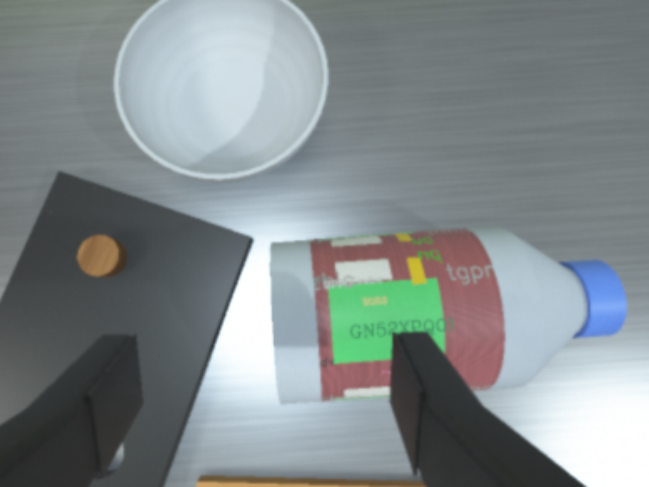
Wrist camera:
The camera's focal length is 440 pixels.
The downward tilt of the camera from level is 81 degrees.
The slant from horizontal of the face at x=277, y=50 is 45 degrees.
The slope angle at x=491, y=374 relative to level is 49 degrees.
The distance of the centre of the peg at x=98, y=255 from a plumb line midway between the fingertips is 0.09 m.
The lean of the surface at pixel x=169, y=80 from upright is 48 degrees.
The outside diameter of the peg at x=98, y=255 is 0.02 m.
